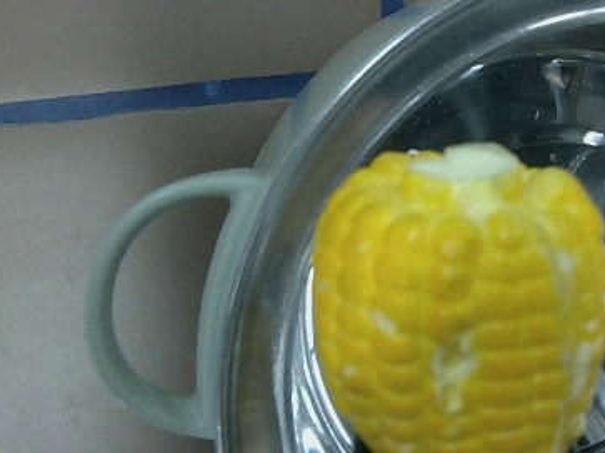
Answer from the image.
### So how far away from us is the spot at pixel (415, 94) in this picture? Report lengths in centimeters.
I'd say 20 centimeters.

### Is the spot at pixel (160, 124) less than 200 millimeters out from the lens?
no

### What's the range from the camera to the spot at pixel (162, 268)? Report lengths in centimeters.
The camera is 33 centimeters from the spot at pixel (162, 268).

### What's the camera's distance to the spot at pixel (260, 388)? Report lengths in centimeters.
Looks like 21 centimeters.

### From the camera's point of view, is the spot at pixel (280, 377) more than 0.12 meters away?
yes

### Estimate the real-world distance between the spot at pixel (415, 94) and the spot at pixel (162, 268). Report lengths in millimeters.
~168 millimeters

